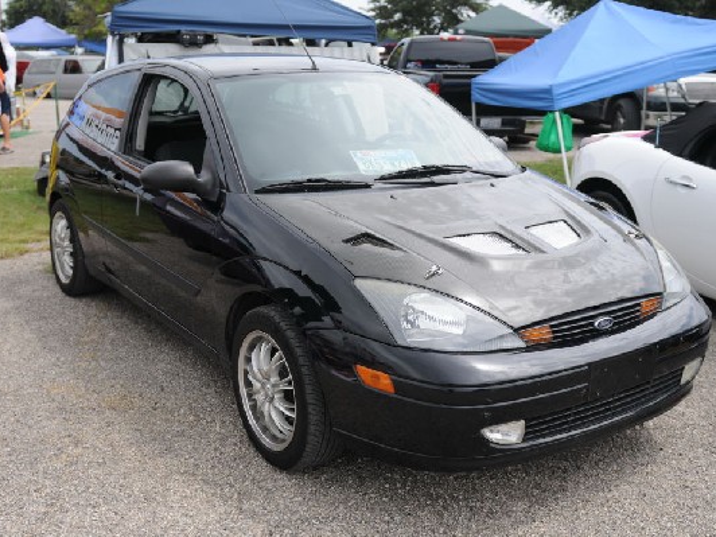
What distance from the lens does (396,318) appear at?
8.85 feet

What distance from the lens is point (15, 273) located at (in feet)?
19.6

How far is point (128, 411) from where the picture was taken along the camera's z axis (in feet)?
12.1

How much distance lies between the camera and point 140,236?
4038 millimetres

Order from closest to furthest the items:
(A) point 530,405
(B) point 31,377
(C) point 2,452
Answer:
(A) point 530,405 → (C) point 2,452 → (B) point 31,377

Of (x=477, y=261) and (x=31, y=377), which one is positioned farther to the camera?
(x=31, y=377)

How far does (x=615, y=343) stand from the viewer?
281 centimetres

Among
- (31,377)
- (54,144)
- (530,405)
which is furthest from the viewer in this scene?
(54,144)

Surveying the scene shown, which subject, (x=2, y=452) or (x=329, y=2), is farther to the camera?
(x=329, y=2)

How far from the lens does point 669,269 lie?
3345mm

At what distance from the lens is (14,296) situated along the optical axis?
543 cm

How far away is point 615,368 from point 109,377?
2.50 metres

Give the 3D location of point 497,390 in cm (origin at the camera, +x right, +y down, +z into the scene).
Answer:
(44, 39, 259)

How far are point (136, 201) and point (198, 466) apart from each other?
4.90 feet

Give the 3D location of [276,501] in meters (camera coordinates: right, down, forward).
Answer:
(-0.30, 0.85, 2.94)

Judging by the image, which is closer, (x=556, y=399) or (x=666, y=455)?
(x=556, y=399)

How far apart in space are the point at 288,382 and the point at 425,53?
1175 centimetres

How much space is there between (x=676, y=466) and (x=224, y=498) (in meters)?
1.77

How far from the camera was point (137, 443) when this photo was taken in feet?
11.1

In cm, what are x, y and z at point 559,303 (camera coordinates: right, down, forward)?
(69, 12, 279)

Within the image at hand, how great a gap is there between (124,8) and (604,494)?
8.90 meters

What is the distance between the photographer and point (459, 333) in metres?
2.68

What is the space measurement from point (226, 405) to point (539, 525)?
1.57 metres
